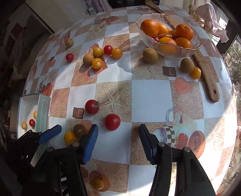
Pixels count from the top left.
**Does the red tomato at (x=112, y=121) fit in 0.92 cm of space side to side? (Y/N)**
N.

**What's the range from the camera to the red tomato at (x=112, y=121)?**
12.3 cm.

